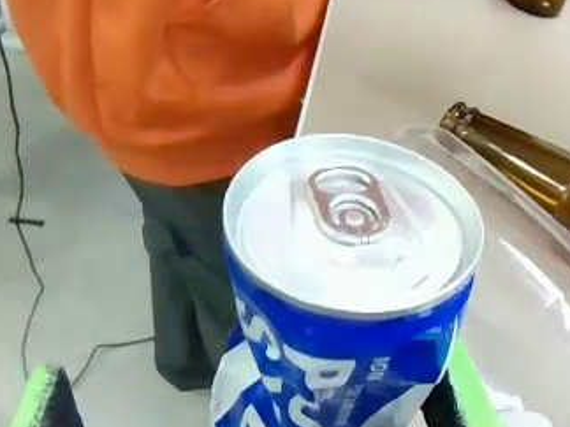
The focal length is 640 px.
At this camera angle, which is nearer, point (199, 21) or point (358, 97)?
point (358, 97)

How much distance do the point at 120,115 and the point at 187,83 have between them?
60 mm

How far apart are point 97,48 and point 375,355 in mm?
397

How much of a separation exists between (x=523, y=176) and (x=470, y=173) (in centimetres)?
3.8

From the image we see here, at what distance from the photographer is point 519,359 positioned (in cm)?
25.3

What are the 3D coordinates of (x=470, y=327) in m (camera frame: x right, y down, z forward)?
(0.080, 0.048, 0.262)

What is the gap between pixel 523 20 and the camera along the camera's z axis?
1.502 ft

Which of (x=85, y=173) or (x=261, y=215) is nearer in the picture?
(x=261, y=215)

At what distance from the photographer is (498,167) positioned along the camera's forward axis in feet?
0.956

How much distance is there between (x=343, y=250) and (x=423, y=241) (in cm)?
1.5

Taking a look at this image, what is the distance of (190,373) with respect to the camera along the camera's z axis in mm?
1090

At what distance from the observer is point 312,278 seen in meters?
0.109

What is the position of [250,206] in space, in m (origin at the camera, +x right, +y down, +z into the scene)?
(-0.006, -0.001, 0.121)

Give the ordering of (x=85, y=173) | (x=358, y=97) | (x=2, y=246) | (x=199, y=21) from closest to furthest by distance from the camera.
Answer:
(x=358, y=97) → (x=199, y=21) → (x=2, y=246) → (x=85, y=173)

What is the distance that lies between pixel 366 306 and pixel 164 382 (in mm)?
1126

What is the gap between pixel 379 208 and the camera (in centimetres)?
12.1

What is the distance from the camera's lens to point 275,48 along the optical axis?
0.481 meters

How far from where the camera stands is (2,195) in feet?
4.737

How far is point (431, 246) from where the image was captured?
114mm

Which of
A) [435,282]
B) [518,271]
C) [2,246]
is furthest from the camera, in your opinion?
[2,246]

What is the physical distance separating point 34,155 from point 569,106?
56.54 inches

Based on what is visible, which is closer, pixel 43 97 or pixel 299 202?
pixel 299 202

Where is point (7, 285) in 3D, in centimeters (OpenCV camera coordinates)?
(-58.9, 15.8, 127.0)
